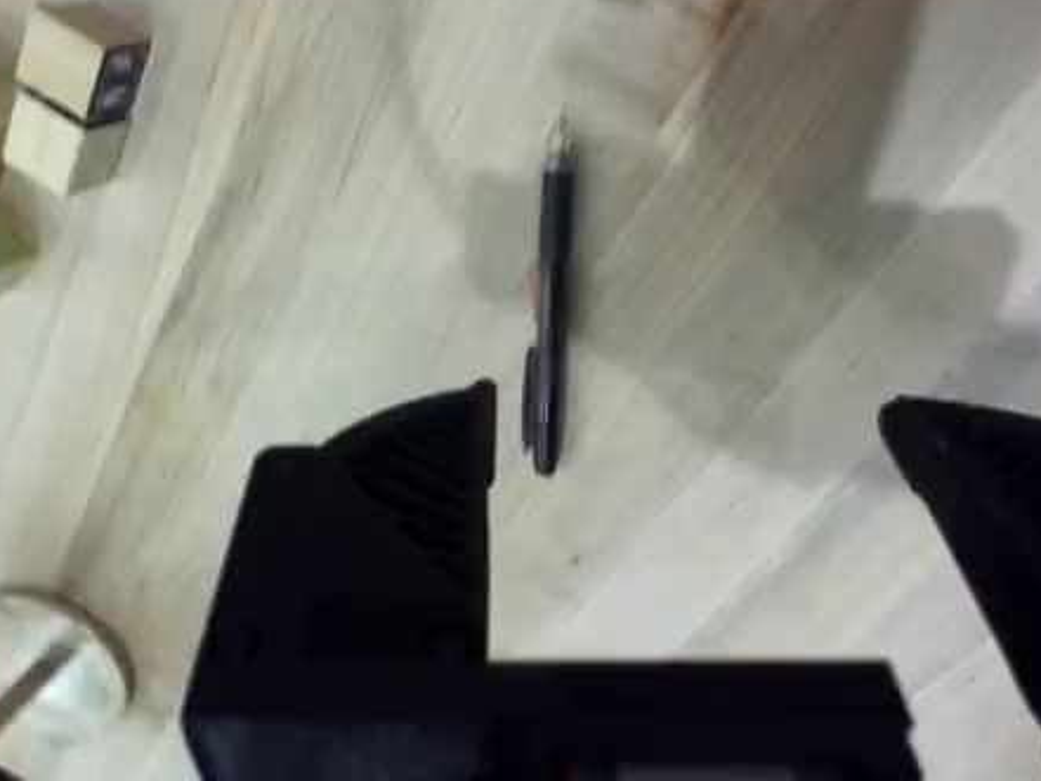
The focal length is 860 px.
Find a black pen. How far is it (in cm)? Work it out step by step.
Pixel: (551, 307)
Edge pixels: (538, 472), (563, 129)
Apparent size = √((563 − 538)² + (472 − 129)²) = 344 px
Physical size ≈ 13.6 cm
Distance from the camera = focal length × physical size ÷ apparent size = 860 × 13.6 ÷ 344 = 34.0 cm
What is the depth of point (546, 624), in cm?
39.6
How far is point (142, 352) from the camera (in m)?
0.39
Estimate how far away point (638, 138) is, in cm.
30.2
